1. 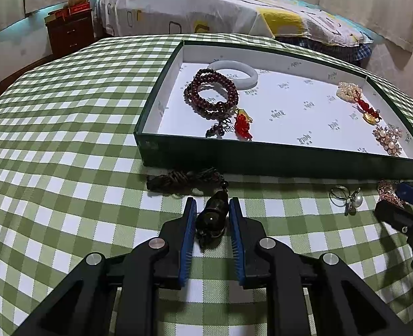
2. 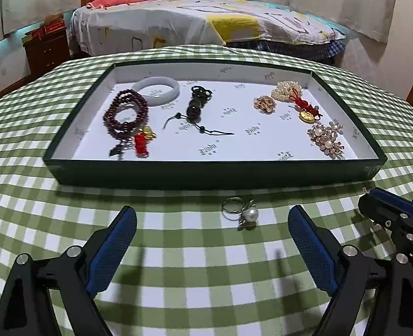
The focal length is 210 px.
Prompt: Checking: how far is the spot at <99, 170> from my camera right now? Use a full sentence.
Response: Along the camera's viewing axis, the spot at <99, 170> is 14.2 cm out.

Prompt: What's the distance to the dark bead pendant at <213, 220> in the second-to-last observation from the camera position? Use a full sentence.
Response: The dark bead pendant at <213, 220> in the second-to-last observation has a depth from the camera of 11.1 cm.

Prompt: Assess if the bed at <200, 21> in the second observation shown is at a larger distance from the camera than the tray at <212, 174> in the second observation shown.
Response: Yes.

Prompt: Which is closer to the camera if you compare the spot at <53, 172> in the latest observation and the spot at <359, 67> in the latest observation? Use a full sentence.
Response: Looking at the spot at <53, 172> in the latest observation and the spot at <359, 67> in the latest observation, the camera sits closer to the spot at <53, 172> in the latest observation.

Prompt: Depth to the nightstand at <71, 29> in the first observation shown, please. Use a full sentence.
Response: The depth of the nightstand at <71, 29> in the first observation shown is 123.5 cm.

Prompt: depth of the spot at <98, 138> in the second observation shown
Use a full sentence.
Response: The camera is separated from the spot at <98, 138> in the second observation shown by 20.0 cm.

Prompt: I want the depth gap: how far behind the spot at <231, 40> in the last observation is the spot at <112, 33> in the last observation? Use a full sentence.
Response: Measured from the camera, the spot at <112, 33> in the last observation sits behind the spot at <231, 40> in the last observation by 31.3 cm.

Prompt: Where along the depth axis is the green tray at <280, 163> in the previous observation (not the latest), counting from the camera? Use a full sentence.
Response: The green tray at <280, 163> in the previous observation (not the latest) lies at roughly 14.2 cm from the camera.

